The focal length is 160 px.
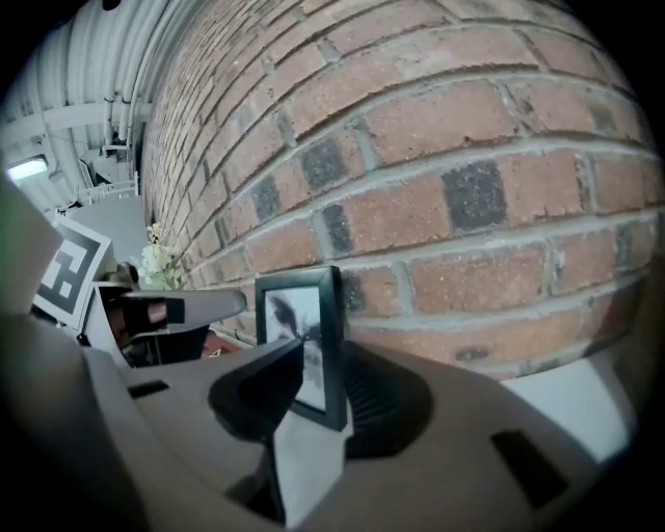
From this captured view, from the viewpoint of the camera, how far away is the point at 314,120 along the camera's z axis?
0.11 m

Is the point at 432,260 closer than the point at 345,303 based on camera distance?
Yes

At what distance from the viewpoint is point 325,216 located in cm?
13.0

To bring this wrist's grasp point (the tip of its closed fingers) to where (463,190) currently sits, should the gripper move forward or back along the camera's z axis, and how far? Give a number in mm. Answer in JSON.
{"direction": "back", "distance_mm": 31}

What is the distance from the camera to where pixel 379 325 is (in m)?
0.14

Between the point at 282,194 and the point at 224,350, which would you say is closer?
the point at 282,194

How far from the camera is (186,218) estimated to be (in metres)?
0.30

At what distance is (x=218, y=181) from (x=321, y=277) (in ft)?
0.72

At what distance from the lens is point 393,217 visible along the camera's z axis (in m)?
0.10

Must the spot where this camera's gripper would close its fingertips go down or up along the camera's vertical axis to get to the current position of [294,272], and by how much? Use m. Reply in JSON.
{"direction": "up", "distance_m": 0.046}

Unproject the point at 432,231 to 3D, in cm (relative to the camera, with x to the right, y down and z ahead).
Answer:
(7.3, -2.4, 9.3)

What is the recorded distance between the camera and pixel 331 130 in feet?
0.34

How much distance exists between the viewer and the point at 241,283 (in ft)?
0.77

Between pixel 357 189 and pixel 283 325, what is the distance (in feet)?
0.48

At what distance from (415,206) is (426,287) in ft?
0.20

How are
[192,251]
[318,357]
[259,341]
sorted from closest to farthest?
1. [318,357]
2. [259,341]
3. [192,251]

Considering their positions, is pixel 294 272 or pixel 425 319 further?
pixel 294 272

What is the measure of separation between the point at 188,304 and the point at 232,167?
17.7 cm

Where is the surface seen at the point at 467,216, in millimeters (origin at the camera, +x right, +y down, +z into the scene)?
(92, -32, 79)

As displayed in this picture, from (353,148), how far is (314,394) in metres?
0.22

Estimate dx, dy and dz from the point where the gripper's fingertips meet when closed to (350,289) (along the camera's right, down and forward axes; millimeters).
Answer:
(30, -32, 33)

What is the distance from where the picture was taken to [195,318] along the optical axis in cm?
10.0

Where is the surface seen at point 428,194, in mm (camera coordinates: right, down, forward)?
(68, -47, 88)

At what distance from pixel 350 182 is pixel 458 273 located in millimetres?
104

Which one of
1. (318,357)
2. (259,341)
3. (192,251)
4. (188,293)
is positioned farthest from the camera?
(192,251)

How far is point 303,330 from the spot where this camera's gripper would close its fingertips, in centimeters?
3.9

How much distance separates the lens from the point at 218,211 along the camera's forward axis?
213 mm
